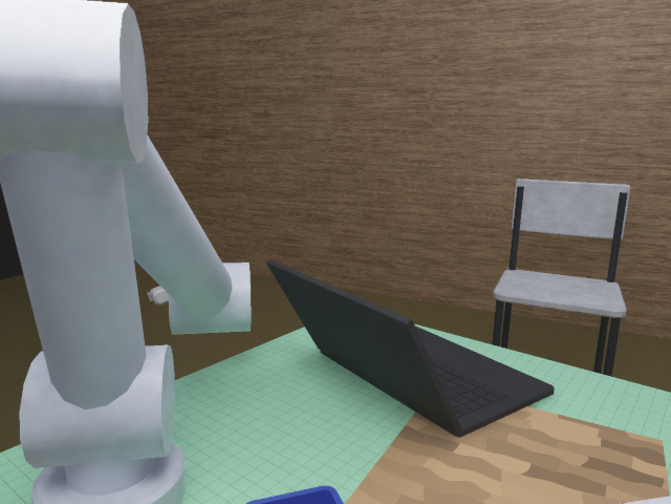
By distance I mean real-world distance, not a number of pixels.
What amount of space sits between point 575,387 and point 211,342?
2.030 metres

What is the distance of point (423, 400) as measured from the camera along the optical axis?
2.097 feet

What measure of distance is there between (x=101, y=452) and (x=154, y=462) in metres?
0.078

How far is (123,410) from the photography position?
17.46 inches

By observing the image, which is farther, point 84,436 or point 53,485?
point 53,485

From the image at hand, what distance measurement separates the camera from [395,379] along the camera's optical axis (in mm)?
666

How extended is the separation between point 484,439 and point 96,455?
43.0 cm

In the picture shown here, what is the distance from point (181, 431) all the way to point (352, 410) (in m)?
0.219

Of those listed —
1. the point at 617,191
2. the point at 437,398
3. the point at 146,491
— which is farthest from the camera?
the point at 617,191

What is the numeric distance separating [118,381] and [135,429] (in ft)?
0.149

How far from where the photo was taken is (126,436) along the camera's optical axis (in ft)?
1.464

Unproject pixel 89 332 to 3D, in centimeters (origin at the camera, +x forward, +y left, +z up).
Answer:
(40.2, 19.1, -6.2)

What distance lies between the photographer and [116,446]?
0.450 metres

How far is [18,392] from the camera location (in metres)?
2.015

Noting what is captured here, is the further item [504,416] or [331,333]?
[331,333]

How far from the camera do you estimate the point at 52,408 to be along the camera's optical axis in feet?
1.421

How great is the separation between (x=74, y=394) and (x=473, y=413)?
46.6 centimetres

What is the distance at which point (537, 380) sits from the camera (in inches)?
29.80

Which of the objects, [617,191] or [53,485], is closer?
[53,485]

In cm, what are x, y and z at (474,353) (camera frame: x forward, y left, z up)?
(84.8, -22.8, -16.6)

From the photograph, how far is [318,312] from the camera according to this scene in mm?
734

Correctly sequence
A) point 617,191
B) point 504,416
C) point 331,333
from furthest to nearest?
point 617,191
point 331,333
point 504,416

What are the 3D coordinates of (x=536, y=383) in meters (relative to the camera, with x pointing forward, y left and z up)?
(0.747, -0.290, -0.190)
